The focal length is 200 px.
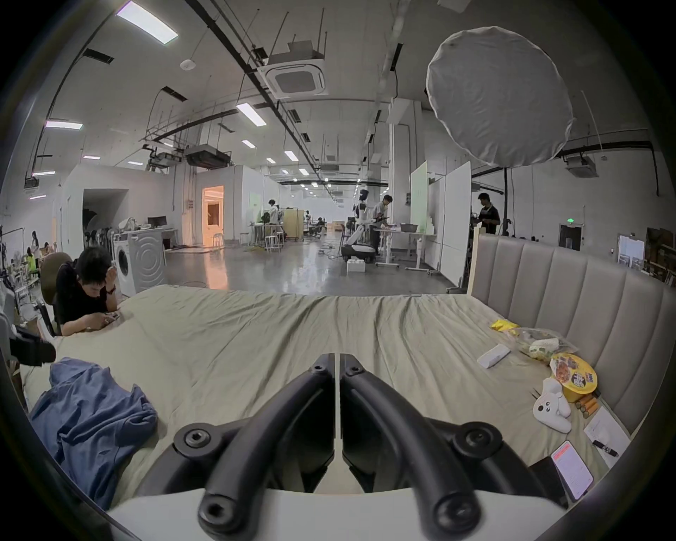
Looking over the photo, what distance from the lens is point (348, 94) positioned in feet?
14.35

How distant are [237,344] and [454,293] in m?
2.64

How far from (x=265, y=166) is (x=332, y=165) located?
268.9cm

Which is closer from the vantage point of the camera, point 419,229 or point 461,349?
point 461,349

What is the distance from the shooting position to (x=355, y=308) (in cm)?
83.4

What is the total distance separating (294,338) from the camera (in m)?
0.59

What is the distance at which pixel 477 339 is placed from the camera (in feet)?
1.81

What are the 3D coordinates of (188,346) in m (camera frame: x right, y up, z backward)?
(-0.458, -0.230, -0.473)

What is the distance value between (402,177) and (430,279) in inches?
141.08

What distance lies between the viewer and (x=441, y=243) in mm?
3201

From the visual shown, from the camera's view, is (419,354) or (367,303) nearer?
(419,354)

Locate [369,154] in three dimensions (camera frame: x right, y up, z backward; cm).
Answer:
(111.8, 421.3, -641.0)

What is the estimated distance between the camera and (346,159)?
696.8 centimetres

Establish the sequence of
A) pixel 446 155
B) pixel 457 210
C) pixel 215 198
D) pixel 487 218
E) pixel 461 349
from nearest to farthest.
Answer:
pixel 461 349
pixel 457 210
pixel 487 218
pixel 446 155
pixel 215 198

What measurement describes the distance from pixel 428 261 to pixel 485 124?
3.40m

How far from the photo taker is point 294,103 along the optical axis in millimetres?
4838

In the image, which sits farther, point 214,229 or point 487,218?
point 214,229

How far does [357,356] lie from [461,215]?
2678 mm

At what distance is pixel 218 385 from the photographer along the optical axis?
1.174ft

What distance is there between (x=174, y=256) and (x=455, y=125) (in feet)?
21.82

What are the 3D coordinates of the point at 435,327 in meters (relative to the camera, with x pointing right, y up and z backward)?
(0.357, -0.207, -0.663)

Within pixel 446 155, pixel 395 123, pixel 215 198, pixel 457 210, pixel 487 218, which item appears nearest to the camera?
pixel 457 210

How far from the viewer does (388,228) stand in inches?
159.25
